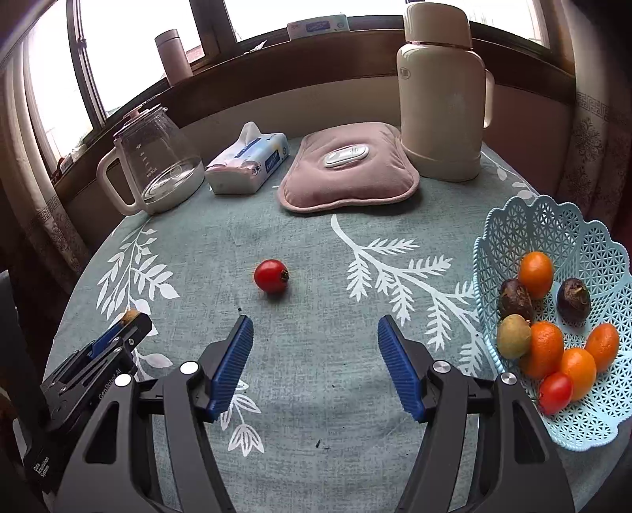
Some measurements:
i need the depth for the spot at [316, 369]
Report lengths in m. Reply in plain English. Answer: The camera depth at the spot at [316, 369] is 0.158 m.
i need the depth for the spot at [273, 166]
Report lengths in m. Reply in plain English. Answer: The camera depth at the spot at [273, 166] is 0.370 m.
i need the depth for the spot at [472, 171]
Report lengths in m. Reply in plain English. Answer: The camera depth at the spot at [472, 171] is 0.266 m.
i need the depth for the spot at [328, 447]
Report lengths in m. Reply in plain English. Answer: The camera depth at the spot at [328, 447] is 0.119 m.
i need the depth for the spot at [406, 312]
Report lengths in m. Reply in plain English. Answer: The camera depth at the spot at [406, 312] is 0.171 m.
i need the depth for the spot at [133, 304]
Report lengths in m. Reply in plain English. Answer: The camera depth at the spot at [133, 304] is 0.241 m.
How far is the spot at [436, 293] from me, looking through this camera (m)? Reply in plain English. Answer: Relative to the camera, the spot at [436, 293] sits at a depth of 0.176 m.
